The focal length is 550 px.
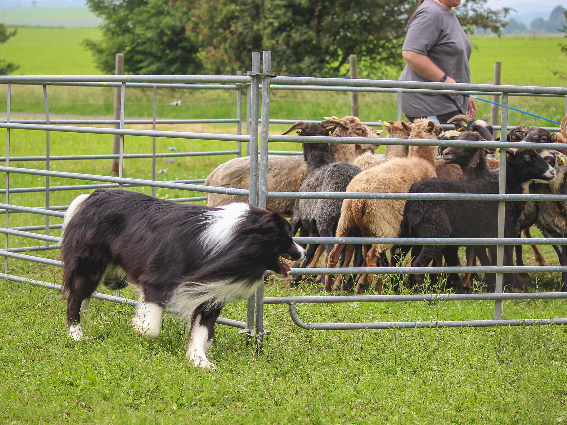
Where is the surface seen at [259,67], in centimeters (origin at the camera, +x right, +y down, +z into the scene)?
(-15, -94, 355)

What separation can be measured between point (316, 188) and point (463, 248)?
2613 millimetres

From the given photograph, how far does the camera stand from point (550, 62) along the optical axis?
3848 cm

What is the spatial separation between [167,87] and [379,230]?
2920 millimetres

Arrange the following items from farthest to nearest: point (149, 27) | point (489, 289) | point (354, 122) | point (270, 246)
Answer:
point (149, 27) → point (354, 122) → point (489, 289) → point (270, 246)

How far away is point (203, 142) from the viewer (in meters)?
17.8

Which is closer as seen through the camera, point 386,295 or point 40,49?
point 386,295

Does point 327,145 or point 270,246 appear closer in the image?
point 270,246

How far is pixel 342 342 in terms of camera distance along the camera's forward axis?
3915 millimetres

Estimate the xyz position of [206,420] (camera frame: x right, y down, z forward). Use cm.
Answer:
(-39, 104, 276)

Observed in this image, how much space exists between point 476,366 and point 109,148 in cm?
1307

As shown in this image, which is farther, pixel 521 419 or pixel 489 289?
pixel 489 289

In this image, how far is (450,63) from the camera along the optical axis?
631 cm

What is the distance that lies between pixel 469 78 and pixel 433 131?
0.89 m

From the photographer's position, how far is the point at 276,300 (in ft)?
12.3

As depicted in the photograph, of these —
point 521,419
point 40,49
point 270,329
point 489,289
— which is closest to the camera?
point 521,419

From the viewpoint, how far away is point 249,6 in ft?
82.0

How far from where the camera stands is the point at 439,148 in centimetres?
682

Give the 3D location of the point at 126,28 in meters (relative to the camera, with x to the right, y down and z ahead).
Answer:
(-10.16, -11.91, 35.78)

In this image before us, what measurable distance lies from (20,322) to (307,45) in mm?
22124

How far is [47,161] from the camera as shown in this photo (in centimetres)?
530

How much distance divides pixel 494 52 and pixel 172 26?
35.4 metres

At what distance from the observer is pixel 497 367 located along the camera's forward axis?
345 cm
